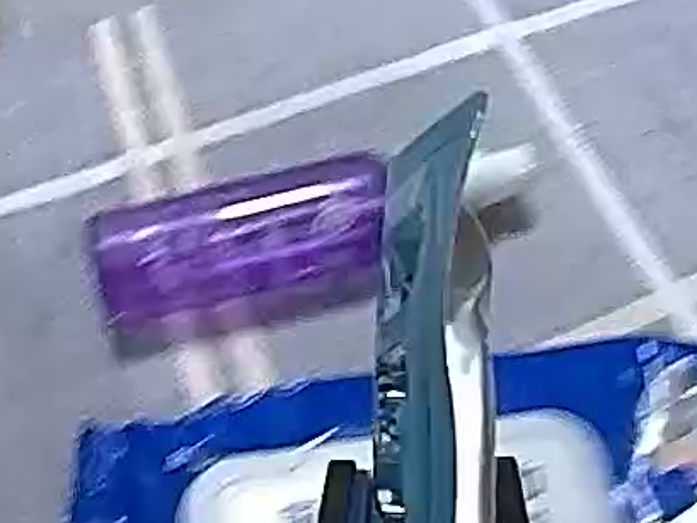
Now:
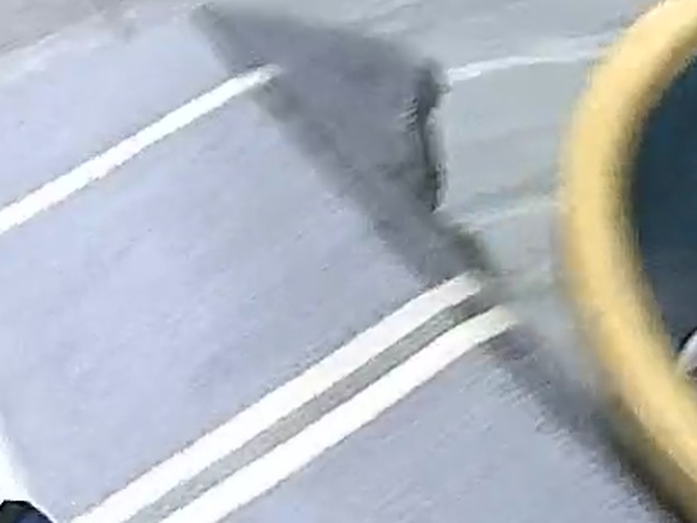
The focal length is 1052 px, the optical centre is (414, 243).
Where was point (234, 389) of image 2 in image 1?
out of view
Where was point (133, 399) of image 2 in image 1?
out of view
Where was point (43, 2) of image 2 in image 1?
out of view
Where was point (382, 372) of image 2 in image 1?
out of view
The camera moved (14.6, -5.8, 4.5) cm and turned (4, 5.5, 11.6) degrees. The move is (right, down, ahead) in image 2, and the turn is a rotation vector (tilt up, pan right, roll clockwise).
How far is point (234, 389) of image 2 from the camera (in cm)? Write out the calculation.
Match in image 1: out of view, so can't triangulate
Depth by eye ~ 28.3 cm
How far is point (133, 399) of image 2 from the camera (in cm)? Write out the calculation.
Match in image 1: out of view, so can't triangulate
Depth by eye ~ 28.4 cm
